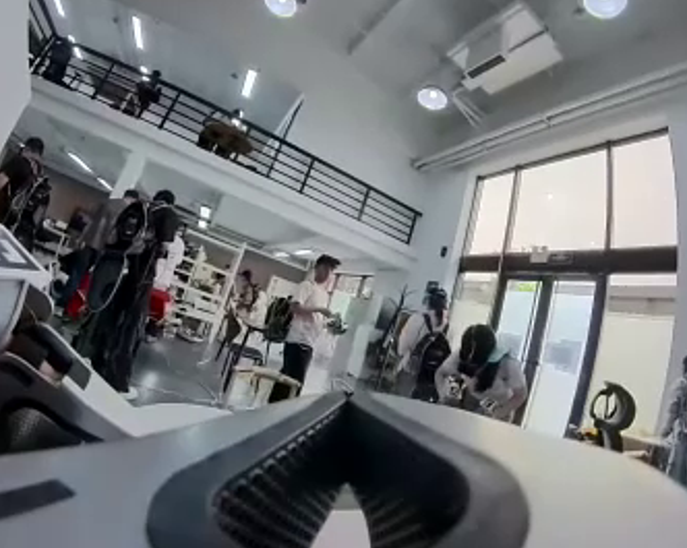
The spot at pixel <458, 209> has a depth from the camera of 490 cm.
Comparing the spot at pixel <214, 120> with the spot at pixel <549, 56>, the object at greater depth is the spot at pixel <214, 120>.
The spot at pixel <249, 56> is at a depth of 394 cm.
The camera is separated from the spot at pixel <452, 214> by 499 cm.
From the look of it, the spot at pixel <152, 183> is 425 cm from the camera.
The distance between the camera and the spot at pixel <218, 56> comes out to 399 cm.
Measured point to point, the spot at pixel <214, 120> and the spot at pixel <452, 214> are 405 cm apart.
